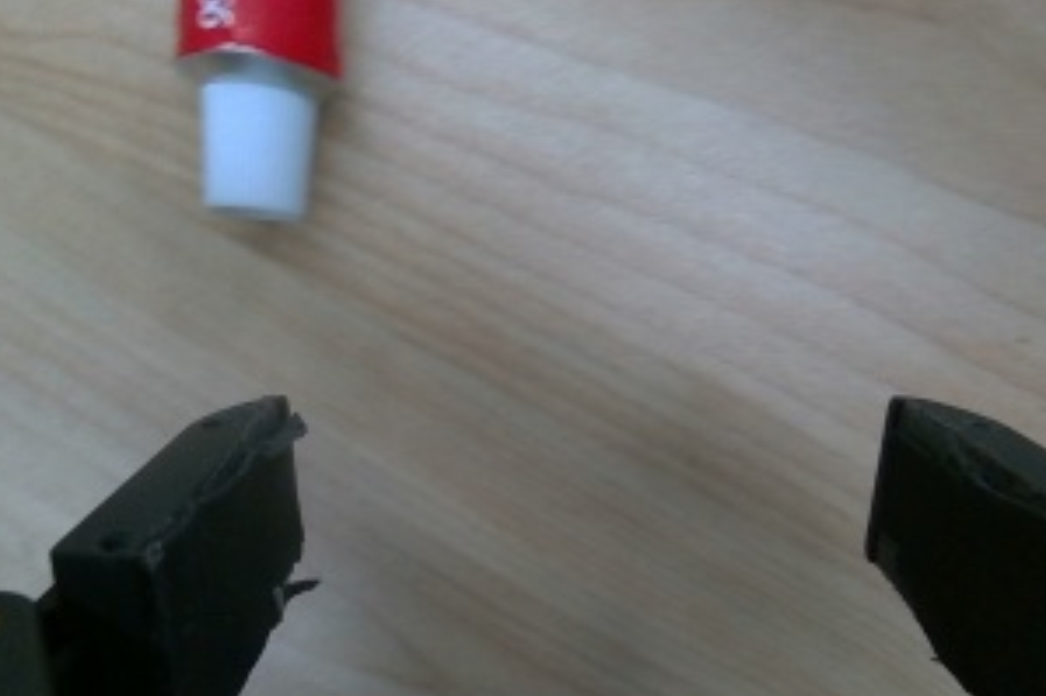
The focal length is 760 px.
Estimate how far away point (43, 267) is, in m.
0.114
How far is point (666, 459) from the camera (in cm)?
12.6
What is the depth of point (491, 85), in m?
0.115
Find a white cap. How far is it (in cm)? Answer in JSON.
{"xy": [260, 110], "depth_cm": 9.6}
